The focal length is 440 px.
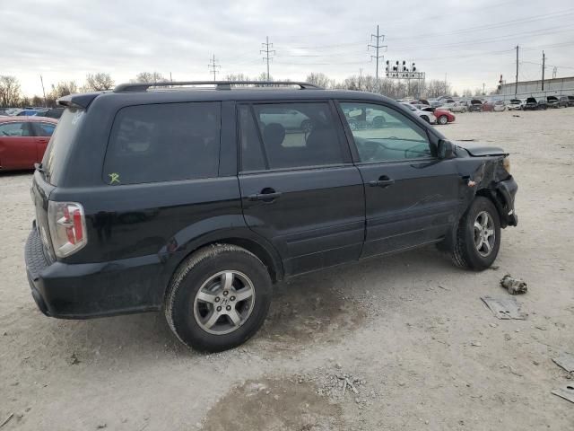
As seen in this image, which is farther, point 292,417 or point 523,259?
point 523,259

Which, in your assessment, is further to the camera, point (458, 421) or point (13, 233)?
point (13, 233)

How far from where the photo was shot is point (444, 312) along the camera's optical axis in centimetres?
373

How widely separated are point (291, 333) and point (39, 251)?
1.94 metres

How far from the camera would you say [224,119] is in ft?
10.2

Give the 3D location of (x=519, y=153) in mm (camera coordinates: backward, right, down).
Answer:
(-12867, 6834, -1804)

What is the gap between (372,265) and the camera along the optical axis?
4809mm

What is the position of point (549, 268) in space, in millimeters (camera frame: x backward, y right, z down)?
(-4582, 2743, 558)

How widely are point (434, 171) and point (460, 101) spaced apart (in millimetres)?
57787

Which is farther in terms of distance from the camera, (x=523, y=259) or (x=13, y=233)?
(x=13, y=233)

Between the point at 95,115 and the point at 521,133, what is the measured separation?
20.6 m

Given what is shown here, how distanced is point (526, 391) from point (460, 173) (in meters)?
2.17

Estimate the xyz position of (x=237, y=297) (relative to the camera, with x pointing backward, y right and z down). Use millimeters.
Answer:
(-3133, -356, 587)

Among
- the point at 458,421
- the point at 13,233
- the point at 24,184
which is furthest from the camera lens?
the point at 24,184

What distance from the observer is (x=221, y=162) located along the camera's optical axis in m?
3.05

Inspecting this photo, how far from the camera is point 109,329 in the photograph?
11.6 feet

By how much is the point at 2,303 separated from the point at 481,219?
15.4 ft

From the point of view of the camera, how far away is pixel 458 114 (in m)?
47.7

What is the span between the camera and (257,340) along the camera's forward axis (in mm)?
3348

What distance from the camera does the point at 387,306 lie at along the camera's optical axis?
3877 mm

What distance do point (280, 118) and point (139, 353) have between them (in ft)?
6.71

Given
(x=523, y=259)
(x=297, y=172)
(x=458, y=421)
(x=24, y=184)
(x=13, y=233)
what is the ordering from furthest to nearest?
(x=24, y=184)
(x=13, y=233)
(x=523, y=259)
(x=297, y=172)
(x=458, y=421)

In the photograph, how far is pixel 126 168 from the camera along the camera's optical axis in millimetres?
2770
